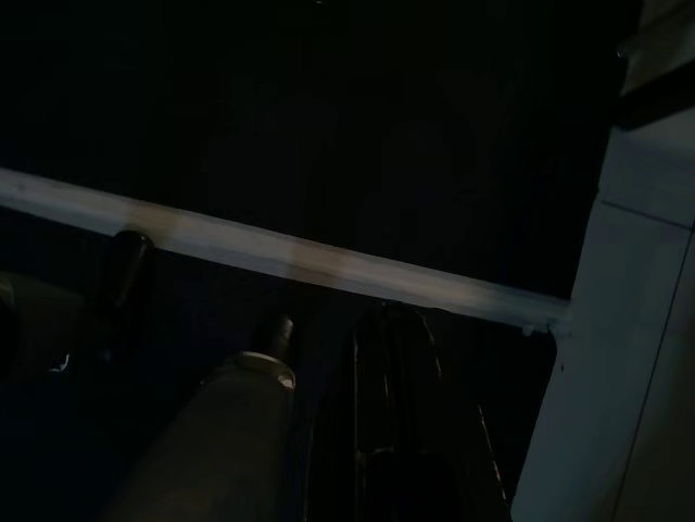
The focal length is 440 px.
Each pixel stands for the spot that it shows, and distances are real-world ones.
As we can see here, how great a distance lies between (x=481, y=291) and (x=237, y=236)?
0.358 m

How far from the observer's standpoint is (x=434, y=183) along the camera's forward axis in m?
0.639

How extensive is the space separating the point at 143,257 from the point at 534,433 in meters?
0.616

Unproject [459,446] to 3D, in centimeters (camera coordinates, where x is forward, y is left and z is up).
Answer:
(6.9, -1.8, -3.0)

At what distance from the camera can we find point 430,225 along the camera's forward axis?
0.635 m

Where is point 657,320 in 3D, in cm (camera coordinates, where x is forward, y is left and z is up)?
(68.2, -48.2, -10.1)

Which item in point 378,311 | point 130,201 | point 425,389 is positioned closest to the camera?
point 425,389

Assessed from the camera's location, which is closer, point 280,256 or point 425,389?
point 425,389

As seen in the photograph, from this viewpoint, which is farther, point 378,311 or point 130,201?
point 130,201

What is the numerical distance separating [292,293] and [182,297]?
156 millimetres

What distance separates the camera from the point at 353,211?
2.062 ft

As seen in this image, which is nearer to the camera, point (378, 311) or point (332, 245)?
point (378, 311)

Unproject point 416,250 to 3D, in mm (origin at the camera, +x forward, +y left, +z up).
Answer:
(632, -98, 7)

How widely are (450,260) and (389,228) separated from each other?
9.9cm

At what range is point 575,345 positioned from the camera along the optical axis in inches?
25.82

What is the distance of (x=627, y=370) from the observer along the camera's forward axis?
0.672 meters

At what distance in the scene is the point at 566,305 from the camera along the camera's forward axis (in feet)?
2.149

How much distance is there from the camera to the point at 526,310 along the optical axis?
645 mm

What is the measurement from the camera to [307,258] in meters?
0.621

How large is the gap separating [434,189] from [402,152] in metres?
0.071

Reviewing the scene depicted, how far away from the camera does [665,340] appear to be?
0.683 meters

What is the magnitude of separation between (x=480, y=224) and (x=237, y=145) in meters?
0.369

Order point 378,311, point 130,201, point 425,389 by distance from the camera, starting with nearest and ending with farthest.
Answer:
1. point 425,389
2. point 378,311
3. point 130,201
